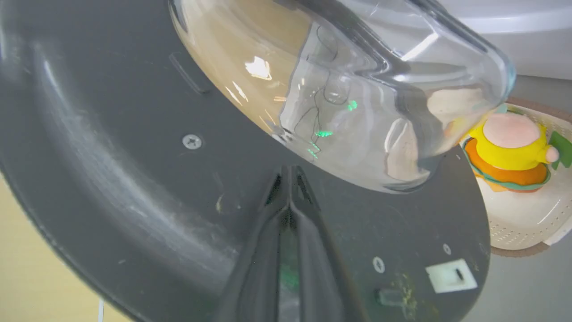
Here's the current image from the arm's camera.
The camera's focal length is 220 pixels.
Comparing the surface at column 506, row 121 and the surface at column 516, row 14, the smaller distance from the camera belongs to the surface at column 516, row 14.
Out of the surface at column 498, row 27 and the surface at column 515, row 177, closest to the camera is the surface at column 498, row 27.
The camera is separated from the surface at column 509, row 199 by 40.2 cm.
